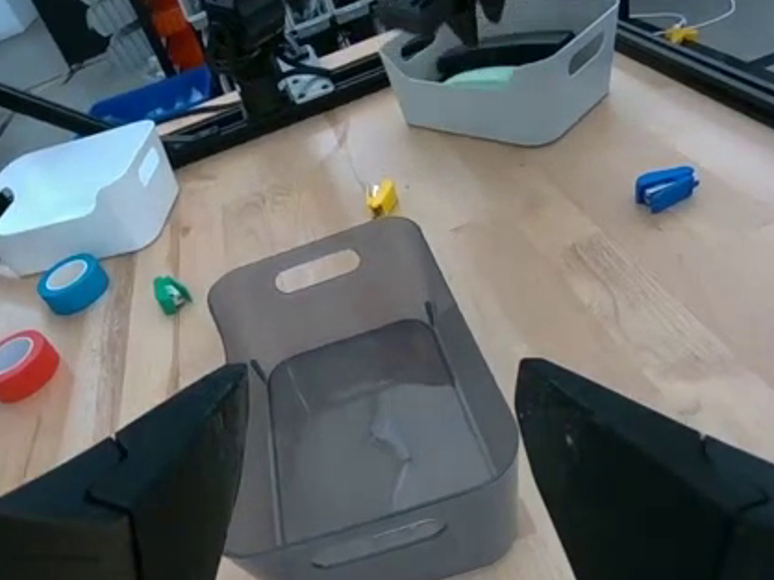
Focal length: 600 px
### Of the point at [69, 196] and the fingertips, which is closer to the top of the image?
The point at [69, 196]

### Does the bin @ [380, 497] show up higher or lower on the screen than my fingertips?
Lower

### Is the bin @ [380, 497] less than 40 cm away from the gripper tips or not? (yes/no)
Yes

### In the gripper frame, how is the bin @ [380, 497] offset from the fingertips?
2.0 cm right, 16.8 cm down, 16.7 cm forward

